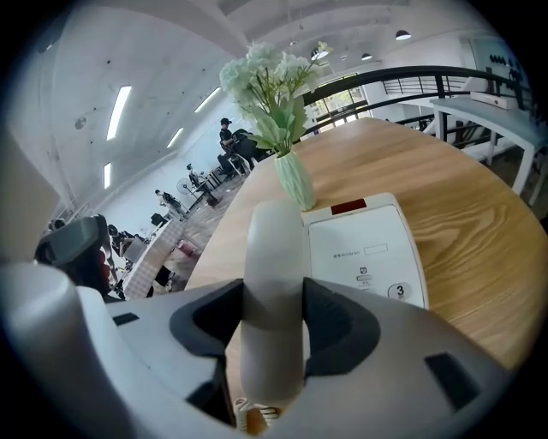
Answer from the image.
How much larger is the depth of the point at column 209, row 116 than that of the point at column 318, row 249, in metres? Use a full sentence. With the point at column 318, row 249 set to zero depth, the point at column 209, row 116 sits at 3.963 m.
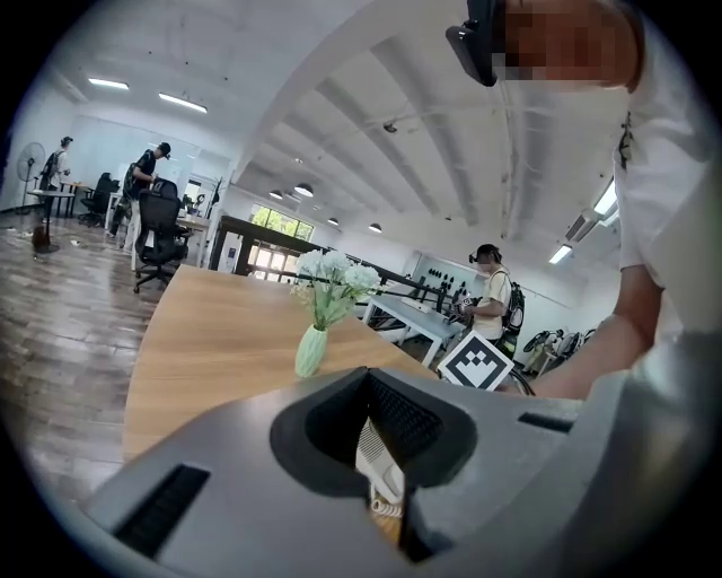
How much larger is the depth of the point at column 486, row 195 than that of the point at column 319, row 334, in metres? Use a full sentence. With the point at column 319, row 334 set to zero depth, the point at column 486, row 195 sits at 2.988 m.
